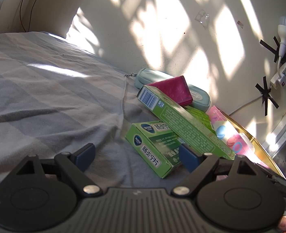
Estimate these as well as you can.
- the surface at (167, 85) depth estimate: 332 mm.
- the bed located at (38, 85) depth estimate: 187 mm.
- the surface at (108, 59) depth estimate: 489 mm.
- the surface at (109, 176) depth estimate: 146 mm.
